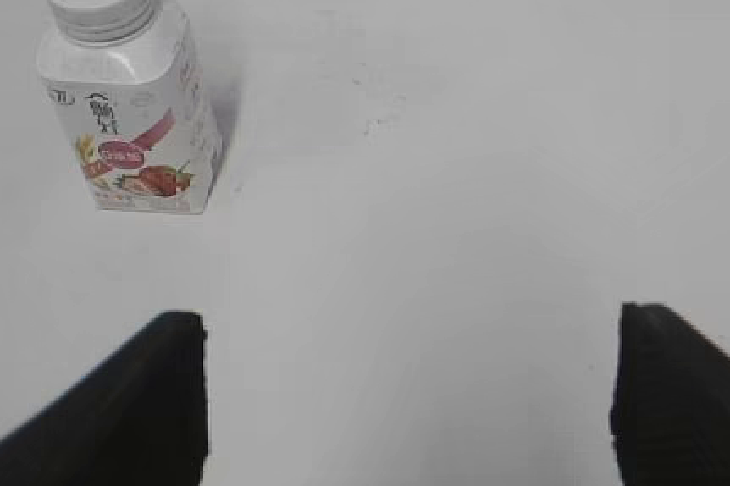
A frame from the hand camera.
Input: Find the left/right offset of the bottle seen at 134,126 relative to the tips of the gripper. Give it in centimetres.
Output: left by 12
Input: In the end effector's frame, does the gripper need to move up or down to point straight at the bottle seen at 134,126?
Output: down
